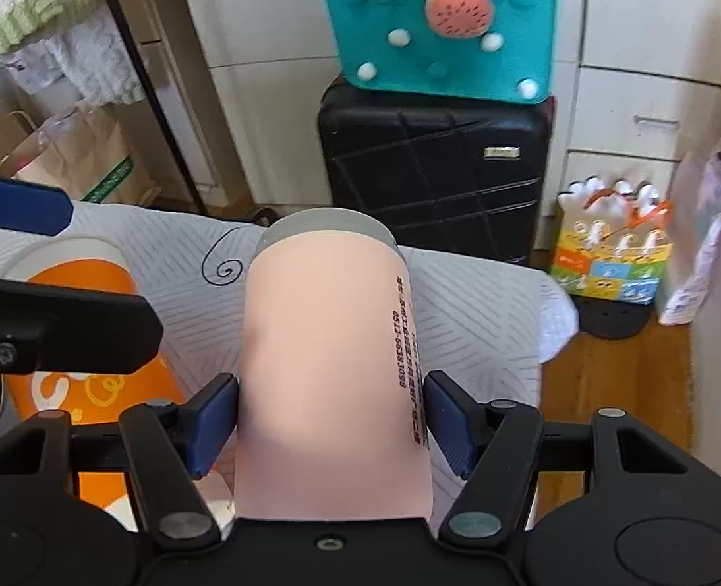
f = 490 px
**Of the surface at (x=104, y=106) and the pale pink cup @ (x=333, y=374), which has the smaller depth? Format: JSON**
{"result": "pale pink cup @ (x=333, y=374)"}

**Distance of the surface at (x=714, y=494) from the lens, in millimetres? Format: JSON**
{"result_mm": 55}

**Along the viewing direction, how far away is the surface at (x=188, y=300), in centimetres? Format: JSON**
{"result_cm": 26.4}

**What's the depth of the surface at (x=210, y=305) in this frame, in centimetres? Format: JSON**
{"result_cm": 26.0}

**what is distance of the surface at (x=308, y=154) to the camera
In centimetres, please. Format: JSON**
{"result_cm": 101.3}

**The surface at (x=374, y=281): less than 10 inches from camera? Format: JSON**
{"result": true}

